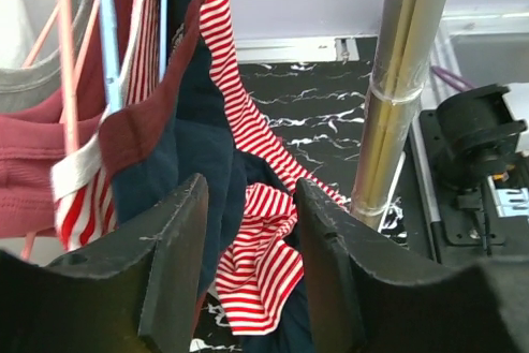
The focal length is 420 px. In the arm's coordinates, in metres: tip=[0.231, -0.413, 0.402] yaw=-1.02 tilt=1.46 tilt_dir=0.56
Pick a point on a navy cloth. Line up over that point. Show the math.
Navy cloth: pixel (186, 141)
Going straight down, the gripper lands at: (286, 332)
Offset right in the image ≈ -0.069 m
Offset up in the image ≈ 0.113 m
Image right, in the arm's axes = (cos(yaw), sin(yaw)) = (cos(-1.02), sin(-1.02)) = (0.523, -0.852)
Image up, in the arm's axes = (-sin(yaw), cos(yaw)) = (0.852, 0.523)
Move = offset right · image right + offset up · image up = -0.069 · (0.523, -0.852) + 0.113 · (0.852, 0.523) = (0.060, 0.118) m
Goal = tip + move = (0.231, -0.413) + (0.060, 0.118) = (0.291, -0.295) m
Length of the move = √(0.060² + 0.118²) = 0.132 m
Already lined up (within 0.02 m)? 0.132 ≥ 0.02, so no
